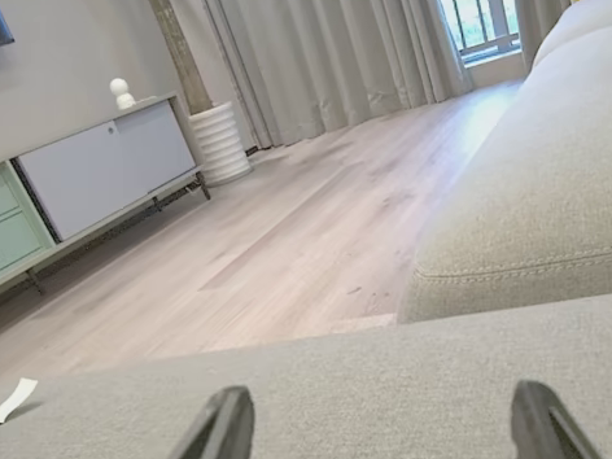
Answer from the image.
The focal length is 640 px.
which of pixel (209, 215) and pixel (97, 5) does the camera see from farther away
pixel (97, 5)

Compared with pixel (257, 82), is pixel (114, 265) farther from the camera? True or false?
False

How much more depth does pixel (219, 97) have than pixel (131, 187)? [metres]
1.12

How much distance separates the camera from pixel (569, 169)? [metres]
0.52

